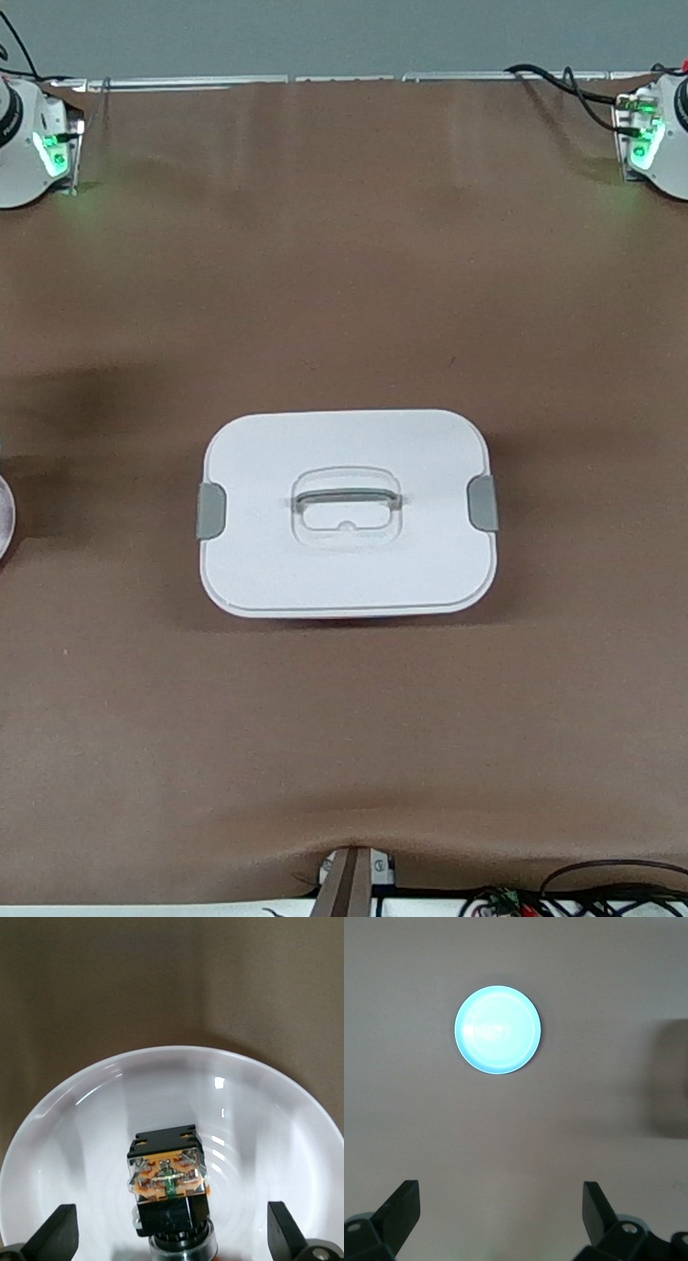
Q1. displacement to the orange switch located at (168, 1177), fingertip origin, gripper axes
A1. The move is 1 millimeter left, 22 millimeters up and 14 millimeters back.

